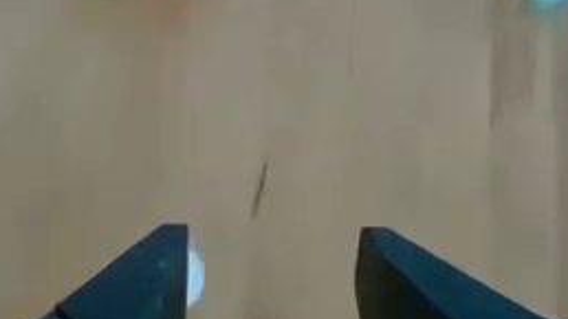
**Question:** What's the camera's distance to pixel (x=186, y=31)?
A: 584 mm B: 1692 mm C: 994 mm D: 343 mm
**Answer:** D

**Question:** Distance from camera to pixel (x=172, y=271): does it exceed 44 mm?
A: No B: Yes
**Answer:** B

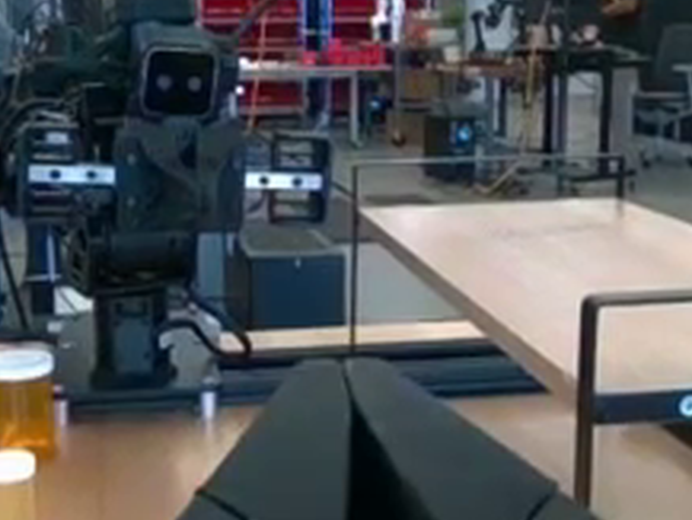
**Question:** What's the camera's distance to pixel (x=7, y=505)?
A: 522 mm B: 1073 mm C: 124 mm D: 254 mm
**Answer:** A

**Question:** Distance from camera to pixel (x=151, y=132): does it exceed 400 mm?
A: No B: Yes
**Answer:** B

